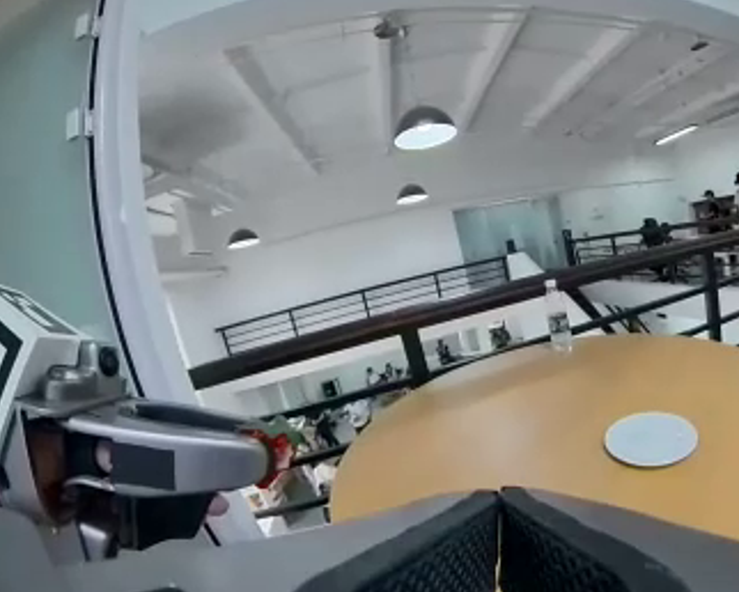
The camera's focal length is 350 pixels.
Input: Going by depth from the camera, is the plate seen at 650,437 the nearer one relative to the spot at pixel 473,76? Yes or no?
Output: Yes.
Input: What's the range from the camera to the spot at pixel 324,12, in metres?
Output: Approx. 2.295 m.
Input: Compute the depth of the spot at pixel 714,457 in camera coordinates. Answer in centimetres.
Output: Approx. 29.8 cm.
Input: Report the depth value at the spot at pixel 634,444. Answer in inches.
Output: Approx. 16.3 in.
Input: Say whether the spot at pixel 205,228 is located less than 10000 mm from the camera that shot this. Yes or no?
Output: Yes.
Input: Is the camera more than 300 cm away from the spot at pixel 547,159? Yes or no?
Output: Yes.
